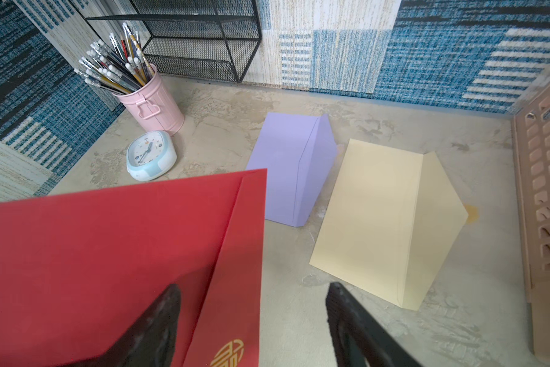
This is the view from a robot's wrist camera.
Name the horizontal direction in the image that the purple envelope should be moved to align with the gripper.
left
moving the gripper 0.8 m forward: do the fingertips end up past the purple envelope? True or false?
True.
